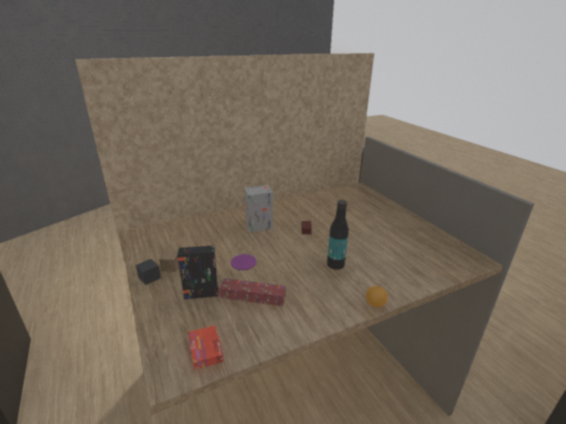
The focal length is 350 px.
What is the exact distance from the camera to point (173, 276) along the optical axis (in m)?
1.099

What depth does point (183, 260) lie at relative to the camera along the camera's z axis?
3.104 feet

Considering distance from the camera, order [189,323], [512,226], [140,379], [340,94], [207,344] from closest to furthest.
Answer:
[207,344]
[189,323]
[512,226]
[340,94]
[140,379]

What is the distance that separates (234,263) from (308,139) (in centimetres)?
70.8

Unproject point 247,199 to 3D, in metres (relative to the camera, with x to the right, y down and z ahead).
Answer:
(-0.131, -0.047, 1.291)

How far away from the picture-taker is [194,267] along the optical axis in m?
0.962

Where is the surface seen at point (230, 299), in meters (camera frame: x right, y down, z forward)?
(-0.151, 0.250, 1.013)

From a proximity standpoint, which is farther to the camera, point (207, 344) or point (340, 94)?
point (340, 94)

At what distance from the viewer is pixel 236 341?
87.9cm

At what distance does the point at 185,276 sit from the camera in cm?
97.2

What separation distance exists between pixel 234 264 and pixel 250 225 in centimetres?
21.4

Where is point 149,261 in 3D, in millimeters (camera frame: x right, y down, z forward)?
(-409, 153, 1082)

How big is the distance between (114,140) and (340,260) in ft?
2.877

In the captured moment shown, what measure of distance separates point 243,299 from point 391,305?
0.420m

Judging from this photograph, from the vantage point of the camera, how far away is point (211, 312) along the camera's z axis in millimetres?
967

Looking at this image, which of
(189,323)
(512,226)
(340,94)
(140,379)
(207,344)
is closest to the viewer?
(207,344)

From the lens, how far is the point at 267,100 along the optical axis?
55.78 inches

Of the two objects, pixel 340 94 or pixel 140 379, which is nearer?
pixel 340 94

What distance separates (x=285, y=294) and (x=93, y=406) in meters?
1.191

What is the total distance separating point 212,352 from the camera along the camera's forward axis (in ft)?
2.677

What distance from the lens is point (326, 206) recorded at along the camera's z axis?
1.543 metres

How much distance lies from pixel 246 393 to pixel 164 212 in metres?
0.919

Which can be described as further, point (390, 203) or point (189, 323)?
point (390, 203)
